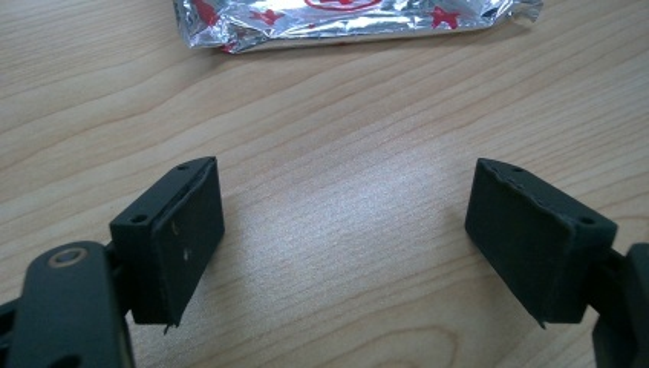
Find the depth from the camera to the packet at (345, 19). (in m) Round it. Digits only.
0.13

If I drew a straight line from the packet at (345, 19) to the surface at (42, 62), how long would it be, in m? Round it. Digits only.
0.12

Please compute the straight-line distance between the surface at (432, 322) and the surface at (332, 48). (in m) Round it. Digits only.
0.11

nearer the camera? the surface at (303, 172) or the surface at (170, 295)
surface at (170, 295)

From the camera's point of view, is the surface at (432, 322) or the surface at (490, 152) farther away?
surface at (490, 152)

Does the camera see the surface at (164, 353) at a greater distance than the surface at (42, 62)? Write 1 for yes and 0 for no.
0

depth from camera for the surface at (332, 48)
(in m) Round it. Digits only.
0.14

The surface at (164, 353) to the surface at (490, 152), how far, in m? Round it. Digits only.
0.12

